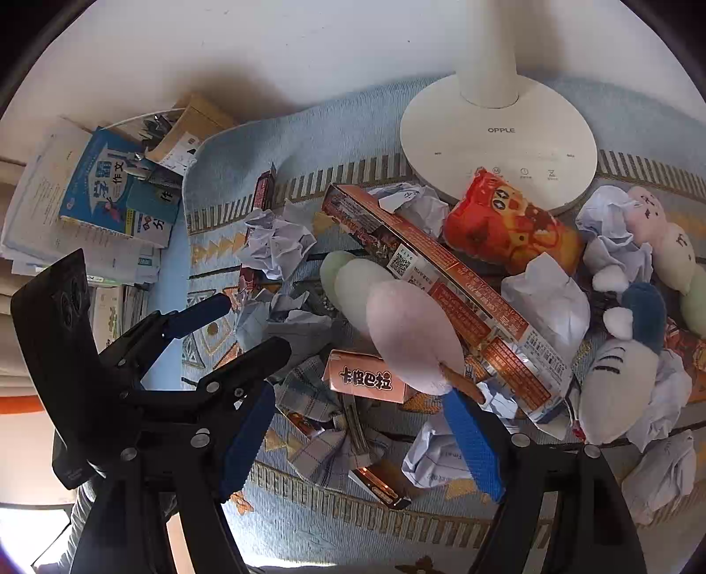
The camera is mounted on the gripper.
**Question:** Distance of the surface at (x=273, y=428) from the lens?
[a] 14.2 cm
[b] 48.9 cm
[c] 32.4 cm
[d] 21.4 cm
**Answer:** d

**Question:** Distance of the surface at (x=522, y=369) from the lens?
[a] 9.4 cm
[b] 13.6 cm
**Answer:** a

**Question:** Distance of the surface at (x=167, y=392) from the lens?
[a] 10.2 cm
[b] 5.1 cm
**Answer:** a

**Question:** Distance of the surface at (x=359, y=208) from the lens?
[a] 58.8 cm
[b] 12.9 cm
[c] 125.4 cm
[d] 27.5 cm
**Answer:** b

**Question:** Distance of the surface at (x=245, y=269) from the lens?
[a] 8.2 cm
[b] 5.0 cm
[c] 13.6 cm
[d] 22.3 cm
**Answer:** d

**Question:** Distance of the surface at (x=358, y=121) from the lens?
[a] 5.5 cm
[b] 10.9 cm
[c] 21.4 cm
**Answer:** c

